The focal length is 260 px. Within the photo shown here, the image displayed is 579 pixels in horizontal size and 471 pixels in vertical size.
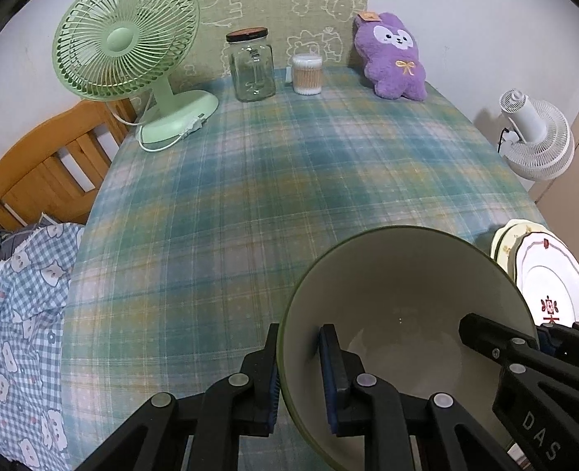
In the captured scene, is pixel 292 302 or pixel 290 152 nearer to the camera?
pixel 292 302

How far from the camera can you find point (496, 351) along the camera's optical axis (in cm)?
8.2

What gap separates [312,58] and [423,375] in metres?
0.49

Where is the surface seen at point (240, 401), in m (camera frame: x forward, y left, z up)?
(0.067, 0.016, -0.052)

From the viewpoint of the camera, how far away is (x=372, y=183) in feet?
0.95

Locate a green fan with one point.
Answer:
(132,59)

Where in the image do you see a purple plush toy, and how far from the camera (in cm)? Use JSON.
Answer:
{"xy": [394, 55], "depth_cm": 36.9}

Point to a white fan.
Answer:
[537,138]

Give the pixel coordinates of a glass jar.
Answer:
[252, 65]

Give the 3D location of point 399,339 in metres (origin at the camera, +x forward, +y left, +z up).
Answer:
(0.134, -0.067, -0.062)

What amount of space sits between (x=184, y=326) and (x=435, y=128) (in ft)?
1.55

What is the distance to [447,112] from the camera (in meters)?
0.41

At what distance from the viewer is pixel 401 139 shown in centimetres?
34.2

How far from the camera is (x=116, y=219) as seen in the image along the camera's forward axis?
0.29m

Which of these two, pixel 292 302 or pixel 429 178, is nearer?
pixel 292 302

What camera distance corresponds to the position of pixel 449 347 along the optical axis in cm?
12.1

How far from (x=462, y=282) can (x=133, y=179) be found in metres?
0.41

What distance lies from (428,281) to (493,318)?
47 mm

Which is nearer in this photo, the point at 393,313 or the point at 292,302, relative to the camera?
the point at 292,302

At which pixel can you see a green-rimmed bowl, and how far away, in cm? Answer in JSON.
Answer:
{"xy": [405, 320], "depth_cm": 13.8}

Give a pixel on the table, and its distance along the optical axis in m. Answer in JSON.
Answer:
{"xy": [281, 175], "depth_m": 0.304}

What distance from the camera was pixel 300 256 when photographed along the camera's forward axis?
0.24 metres

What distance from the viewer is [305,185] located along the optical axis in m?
0.29
